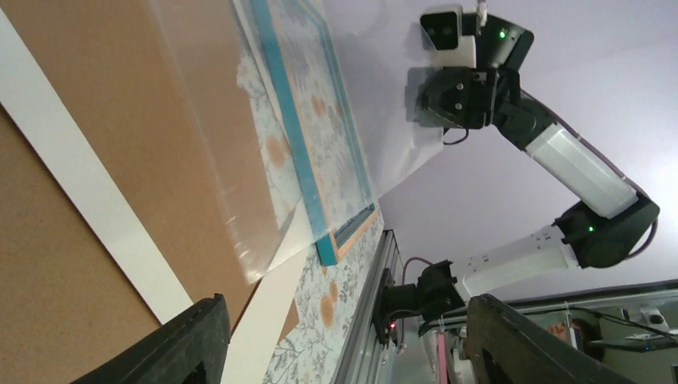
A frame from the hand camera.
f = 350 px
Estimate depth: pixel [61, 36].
174 mm
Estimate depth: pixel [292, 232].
377 mm
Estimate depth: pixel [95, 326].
158 mm
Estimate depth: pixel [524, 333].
68 mm
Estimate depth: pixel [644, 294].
852 mm
